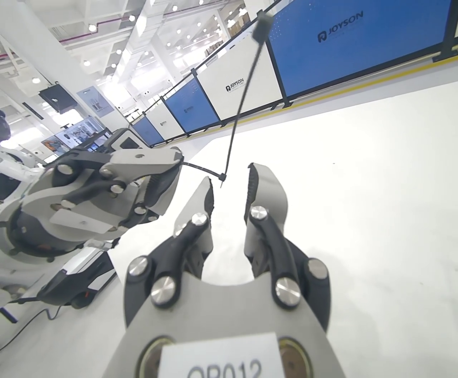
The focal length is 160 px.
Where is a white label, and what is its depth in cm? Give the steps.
Position in the image: (253, 356)
Endpoints: (161, 355), (279, 355)
Apparent size = 279 − 161 = 118 px
Real size ≈ 3.2 cm
Depth = focal length × real size / apparent size = 160 × 3.2 / 118 = 4.3 cm
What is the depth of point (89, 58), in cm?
386.0
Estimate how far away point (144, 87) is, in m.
4.703
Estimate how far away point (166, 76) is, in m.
4.844
